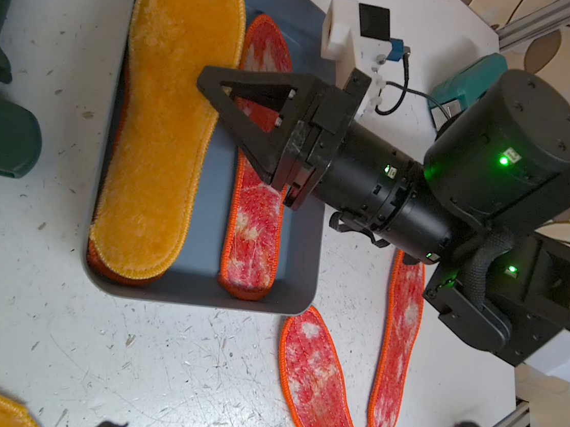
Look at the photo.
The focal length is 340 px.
camera depth of the blue-grey storage box at [205, 297]	271 mm
further back: the spot at pixel [415, 78] or the yellow-face insole at [167, 127]	the spot at pixel [415, 78]
measured depth of the spot at pixel [52, 8]	242 mm
d(the yellow-face insole at [167, 127], the spot at pixel [438, 274])	210 mm
the spot at pixel [529, 64] vs the spot at pixel [214, 338] nearer camera	the spot at pixel [214, 338]
